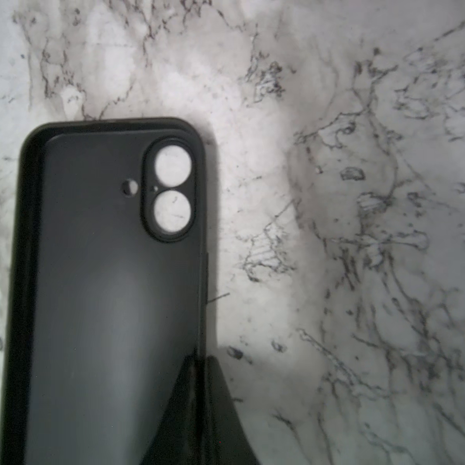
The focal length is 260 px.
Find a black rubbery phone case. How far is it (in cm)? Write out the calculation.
Location: (102, 282)
Edge pixels: (11, 286), (205, 300)
Apparent size = √((205 - 11)² + (300 - 286)²) = 195 px
True size ≈ 7.7 cm
Distance = focal length × true size / apparent size = 260 × 7.7 / 195 = 10.3 cm
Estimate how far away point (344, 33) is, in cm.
11.0
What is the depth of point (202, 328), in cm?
9.8
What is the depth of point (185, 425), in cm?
6.3
